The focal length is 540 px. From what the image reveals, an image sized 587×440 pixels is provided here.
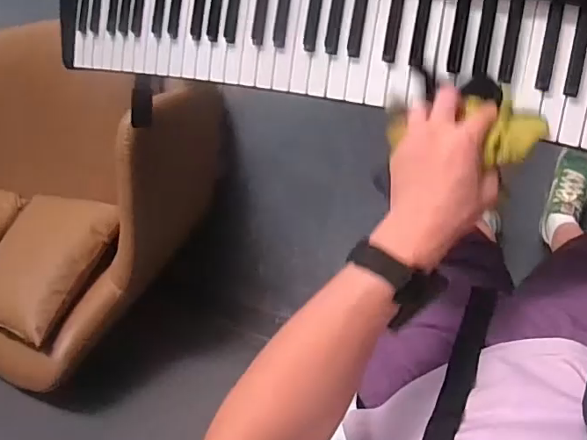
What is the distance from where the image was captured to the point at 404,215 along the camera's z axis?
0.439 meters

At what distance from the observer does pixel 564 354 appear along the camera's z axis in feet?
1.522

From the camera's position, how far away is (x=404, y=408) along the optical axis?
1.700 ft

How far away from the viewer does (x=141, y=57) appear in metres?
0.708

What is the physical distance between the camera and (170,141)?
1.485 meters

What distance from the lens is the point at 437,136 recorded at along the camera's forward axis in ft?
1.478

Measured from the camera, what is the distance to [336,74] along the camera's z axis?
0.577 m

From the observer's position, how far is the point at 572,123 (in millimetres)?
473

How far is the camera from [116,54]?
730 millimetres
